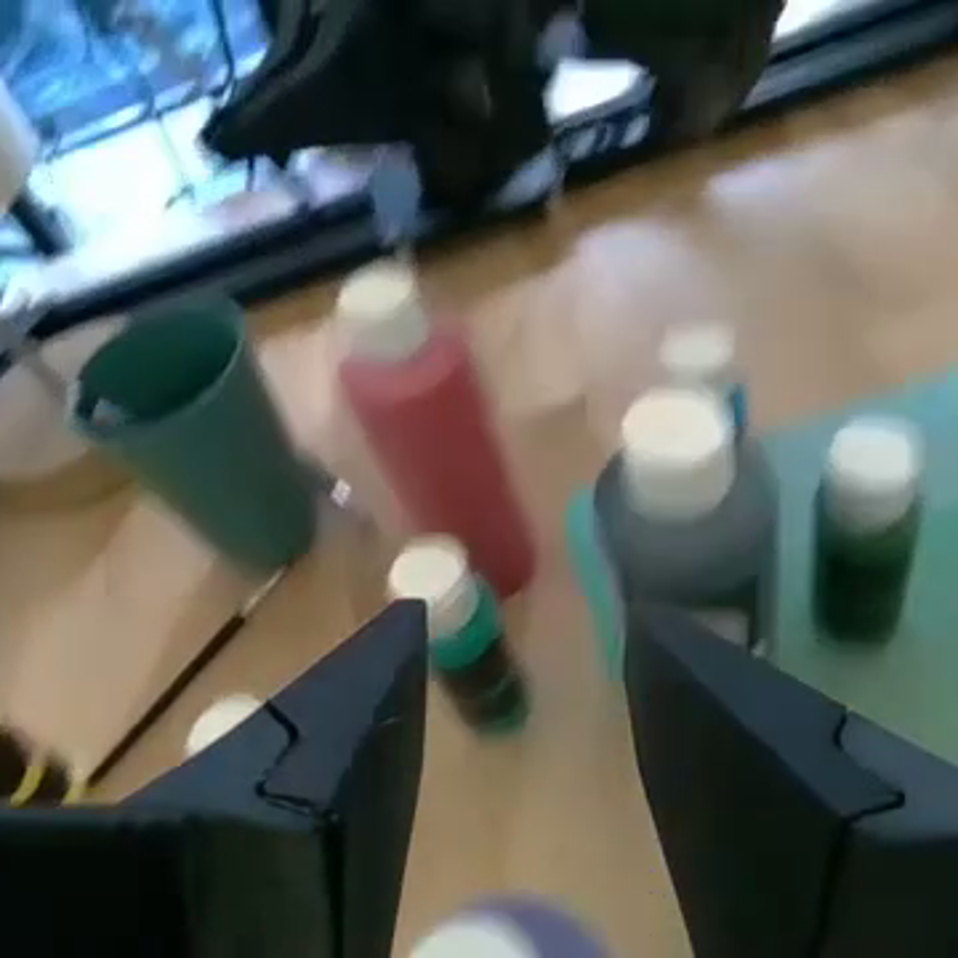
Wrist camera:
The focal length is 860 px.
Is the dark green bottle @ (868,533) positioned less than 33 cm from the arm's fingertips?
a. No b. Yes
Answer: b. Yes
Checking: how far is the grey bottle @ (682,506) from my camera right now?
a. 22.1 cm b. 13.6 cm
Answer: a. 22.1 cm
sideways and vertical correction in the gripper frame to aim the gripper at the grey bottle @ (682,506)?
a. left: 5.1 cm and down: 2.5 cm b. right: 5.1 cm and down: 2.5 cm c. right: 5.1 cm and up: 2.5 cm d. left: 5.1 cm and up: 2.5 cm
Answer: b. right: 5.1 cm and down: 2.5 cm
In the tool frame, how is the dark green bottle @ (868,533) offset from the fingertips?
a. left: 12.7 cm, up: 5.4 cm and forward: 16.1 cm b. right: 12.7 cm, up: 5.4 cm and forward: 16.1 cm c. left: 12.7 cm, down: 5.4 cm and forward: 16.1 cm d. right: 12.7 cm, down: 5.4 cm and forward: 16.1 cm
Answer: d. right: 12.7 cm, down: 5.4 cm and forward: 16.1 cm
